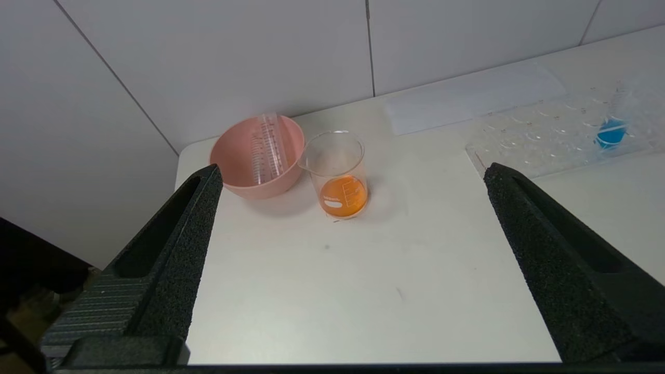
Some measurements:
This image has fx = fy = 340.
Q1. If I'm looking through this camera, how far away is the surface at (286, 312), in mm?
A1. Around 429 mm.

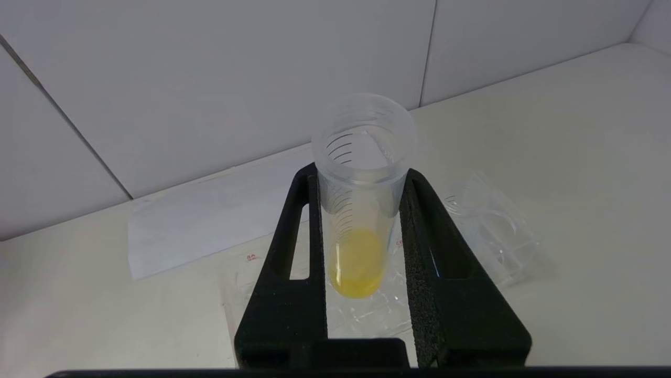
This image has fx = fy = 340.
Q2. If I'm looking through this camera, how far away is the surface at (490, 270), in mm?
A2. Around 310 mm.

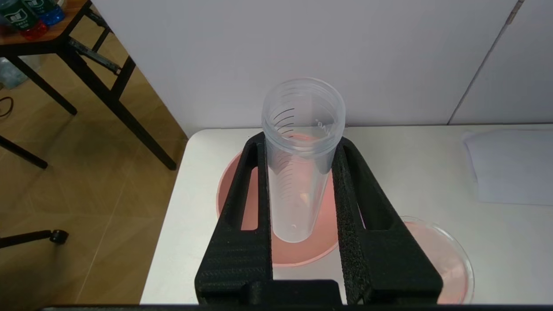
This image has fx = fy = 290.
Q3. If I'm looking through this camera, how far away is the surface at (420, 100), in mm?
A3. Around 366 mm.

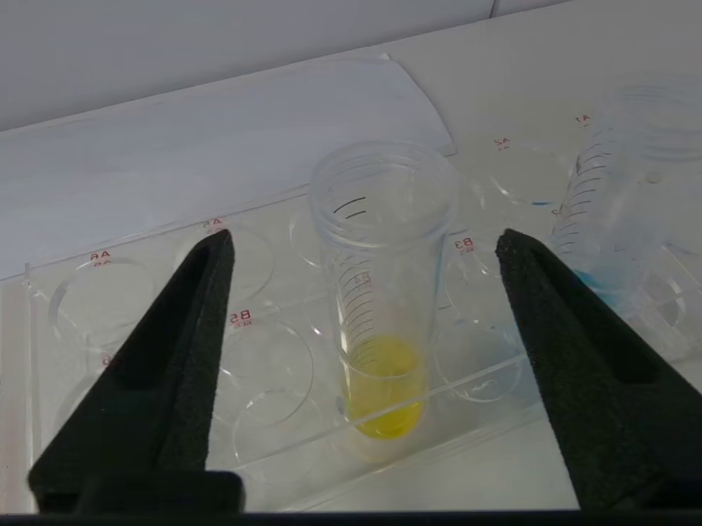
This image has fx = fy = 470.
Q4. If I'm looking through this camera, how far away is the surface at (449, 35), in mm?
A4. Around 336 mm.

